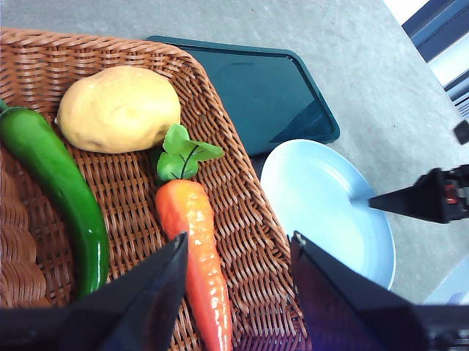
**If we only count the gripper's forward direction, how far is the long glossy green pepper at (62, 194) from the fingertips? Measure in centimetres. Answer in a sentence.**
The long glossy green pepper at (62, 194) lies ahead of the gripper tips, along the gripper axis, by 8.6 centimetres.

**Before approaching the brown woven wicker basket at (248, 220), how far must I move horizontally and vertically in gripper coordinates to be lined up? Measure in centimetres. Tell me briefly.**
You'd move 0.7 centimetres right and 5.9 centimetres down.

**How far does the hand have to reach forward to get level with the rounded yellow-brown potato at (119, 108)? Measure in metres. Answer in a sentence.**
The remaining forward travel before the fingers are even with the rounded yellow-brown potato at (119, 108) is 0.127 metres.

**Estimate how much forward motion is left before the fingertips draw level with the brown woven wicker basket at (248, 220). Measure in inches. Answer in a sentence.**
The remaining forward travel before the fingers are even with the brown woven wicker basket at (248, 220) is 5.1 inches.

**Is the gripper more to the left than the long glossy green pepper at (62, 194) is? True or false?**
False.

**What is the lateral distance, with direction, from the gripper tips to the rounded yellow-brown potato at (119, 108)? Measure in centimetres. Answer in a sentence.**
To line the gripper up with the rounded yellow-brown potato at (119, 108), it needs to move 8.6 centimetres left.

